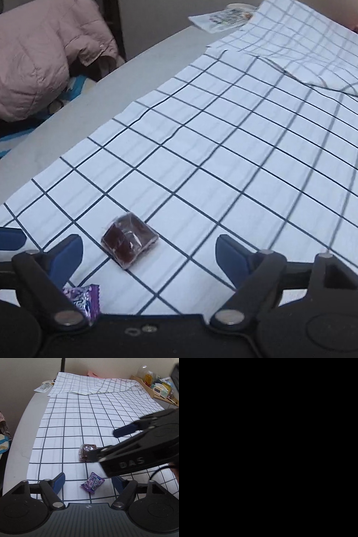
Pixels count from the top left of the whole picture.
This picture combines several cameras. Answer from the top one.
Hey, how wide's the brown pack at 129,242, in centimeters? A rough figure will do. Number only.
4
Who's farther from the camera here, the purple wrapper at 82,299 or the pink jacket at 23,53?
pink jacket
